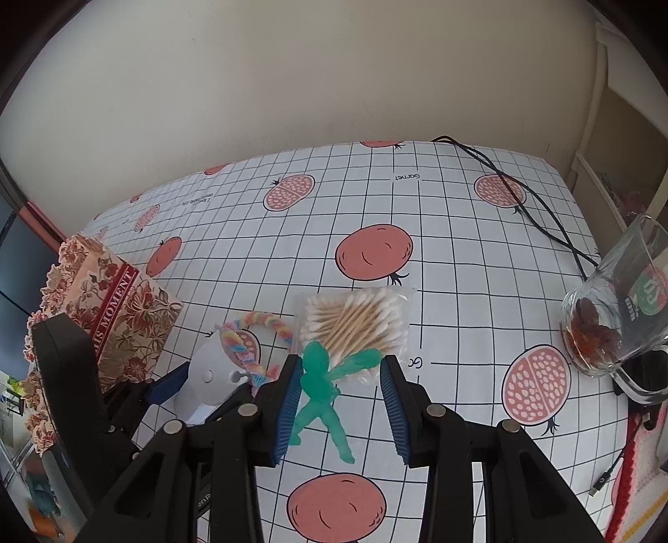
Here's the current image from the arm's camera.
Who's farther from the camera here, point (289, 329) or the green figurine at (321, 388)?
point (289, 329)
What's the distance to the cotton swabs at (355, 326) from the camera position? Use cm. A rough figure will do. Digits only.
17
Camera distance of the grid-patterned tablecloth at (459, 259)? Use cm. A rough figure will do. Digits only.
21
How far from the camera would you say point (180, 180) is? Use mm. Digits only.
409
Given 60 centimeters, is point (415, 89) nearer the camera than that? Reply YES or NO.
YES
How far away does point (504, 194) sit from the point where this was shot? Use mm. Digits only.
236
